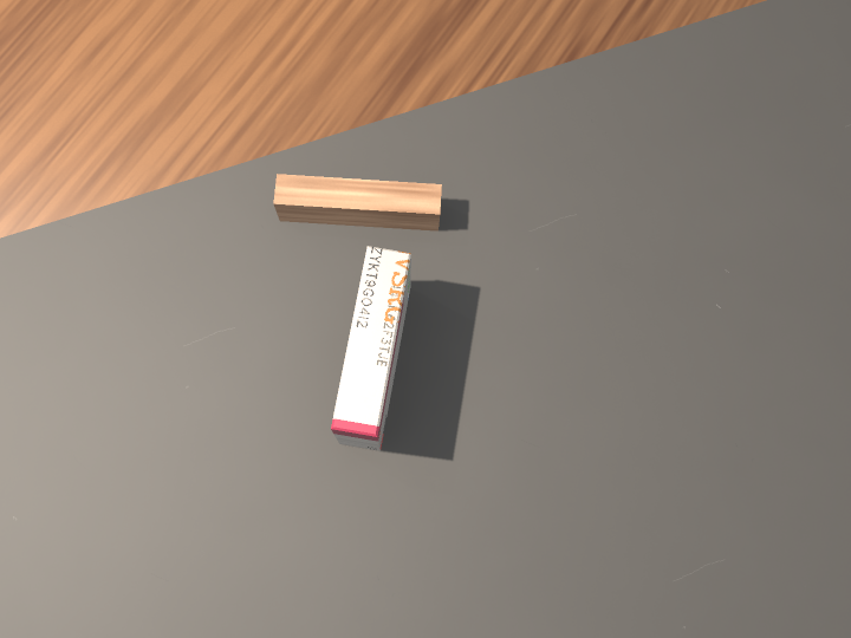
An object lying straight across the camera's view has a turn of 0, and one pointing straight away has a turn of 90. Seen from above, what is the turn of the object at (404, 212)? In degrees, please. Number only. 3
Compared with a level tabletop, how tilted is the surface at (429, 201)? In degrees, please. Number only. 0
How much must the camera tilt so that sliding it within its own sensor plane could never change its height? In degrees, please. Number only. 15
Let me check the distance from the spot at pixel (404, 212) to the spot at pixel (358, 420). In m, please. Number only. 0.09
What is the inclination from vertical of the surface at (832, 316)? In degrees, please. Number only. 90
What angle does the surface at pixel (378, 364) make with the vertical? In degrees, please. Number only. 90
